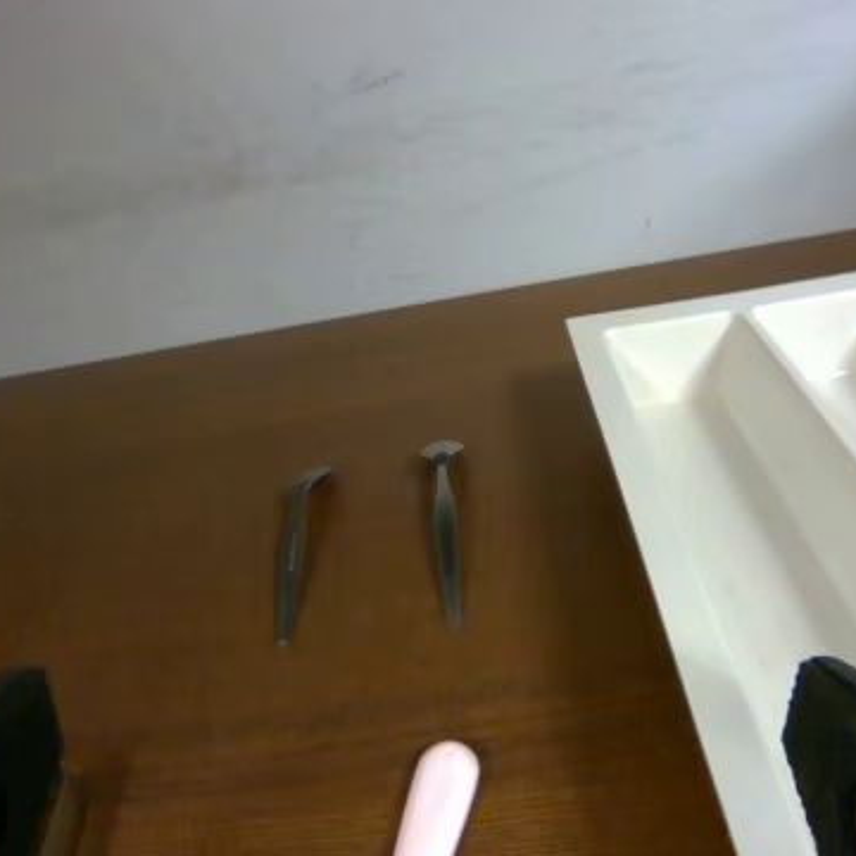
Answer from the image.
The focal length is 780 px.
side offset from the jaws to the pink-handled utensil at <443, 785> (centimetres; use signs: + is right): 0.5
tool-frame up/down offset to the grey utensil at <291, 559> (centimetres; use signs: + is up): -15.1
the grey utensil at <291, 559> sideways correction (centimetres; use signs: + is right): -6.7
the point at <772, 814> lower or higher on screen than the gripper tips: lower
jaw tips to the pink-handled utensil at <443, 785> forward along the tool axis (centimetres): 10.7
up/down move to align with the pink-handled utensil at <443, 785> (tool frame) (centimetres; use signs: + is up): -14.7
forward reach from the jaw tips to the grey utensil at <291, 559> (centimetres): 24.0
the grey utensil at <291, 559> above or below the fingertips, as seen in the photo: above
